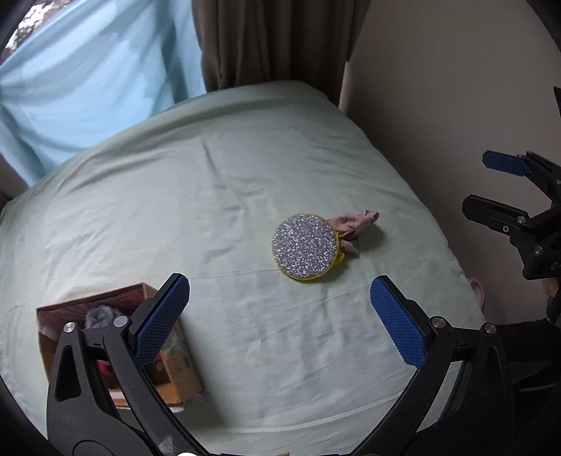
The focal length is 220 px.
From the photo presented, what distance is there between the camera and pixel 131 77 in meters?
0.538

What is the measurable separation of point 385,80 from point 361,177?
0.369 m

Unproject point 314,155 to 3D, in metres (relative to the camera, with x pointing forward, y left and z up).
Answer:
(0.509, -0.086, 0.152)

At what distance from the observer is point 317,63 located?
0.644m

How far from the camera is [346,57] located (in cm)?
58.5

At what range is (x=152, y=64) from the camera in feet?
1.799

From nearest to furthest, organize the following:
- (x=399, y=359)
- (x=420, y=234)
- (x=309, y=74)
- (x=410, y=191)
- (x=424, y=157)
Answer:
(x=399, y=359)
(x=420, y=234)
(x=410, y=191)
(x=424, y=157)
(x=309, y=74)

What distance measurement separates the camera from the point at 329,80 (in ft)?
2.260

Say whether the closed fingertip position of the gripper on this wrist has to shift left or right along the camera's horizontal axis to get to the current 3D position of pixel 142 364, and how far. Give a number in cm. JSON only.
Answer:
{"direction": "left", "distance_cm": 5.3}

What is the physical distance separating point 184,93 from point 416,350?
98.0cm

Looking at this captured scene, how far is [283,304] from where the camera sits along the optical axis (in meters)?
0.322

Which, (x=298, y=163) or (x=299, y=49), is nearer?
(x=298, y=163)

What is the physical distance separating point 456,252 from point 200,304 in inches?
26.08

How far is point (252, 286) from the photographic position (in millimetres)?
339

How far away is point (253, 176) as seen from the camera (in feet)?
1.539

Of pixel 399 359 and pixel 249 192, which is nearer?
pixel 399 359

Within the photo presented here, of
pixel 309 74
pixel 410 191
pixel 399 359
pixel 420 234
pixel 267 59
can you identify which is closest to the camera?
pixel 399 359

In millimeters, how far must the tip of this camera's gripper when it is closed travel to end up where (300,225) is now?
227

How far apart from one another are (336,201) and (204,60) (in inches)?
22.90

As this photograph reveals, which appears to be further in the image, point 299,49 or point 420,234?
point 299,49

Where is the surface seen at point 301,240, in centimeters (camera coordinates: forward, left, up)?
(34.6, -3.6, -3.6)

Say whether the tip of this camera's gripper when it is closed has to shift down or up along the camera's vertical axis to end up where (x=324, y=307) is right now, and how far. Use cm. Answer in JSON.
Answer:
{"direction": "down", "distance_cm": 10.7}

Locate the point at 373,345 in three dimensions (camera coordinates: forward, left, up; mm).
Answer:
(275, -149, -203)

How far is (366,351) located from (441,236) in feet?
0.979

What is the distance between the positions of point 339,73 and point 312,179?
20.04 inches

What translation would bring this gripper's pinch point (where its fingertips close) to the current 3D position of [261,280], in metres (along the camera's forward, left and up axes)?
(0.215, 0.030, -0.069)

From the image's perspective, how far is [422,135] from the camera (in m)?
0.482
